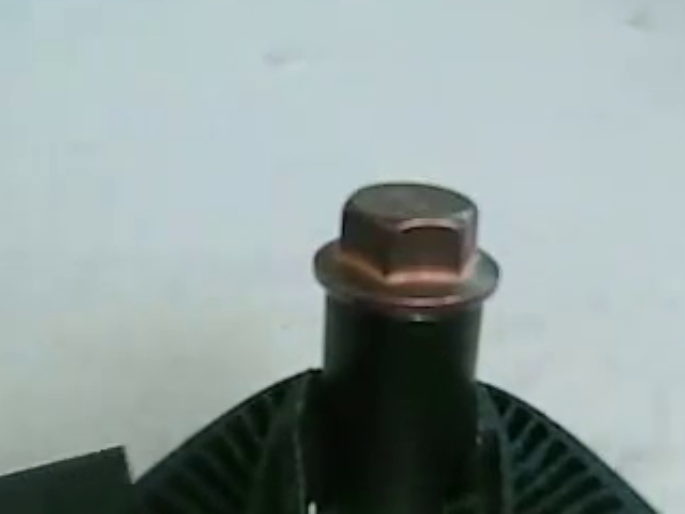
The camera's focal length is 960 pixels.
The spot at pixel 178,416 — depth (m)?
It's about 0.251 m away.

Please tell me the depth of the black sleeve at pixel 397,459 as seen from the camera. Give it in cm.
Maybe 12.4 cm.

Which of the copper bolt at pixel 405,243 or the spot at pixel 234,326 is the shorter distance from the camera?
The copper bolt at pixel 405,243 sits closer.

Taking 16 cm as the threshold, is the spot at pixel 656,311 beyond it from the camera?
Yes.

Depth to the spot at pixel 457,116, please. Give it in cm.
It's roughly 33.1 cm from the lens.

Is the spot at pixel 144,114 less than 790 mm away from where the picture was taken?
Yes.

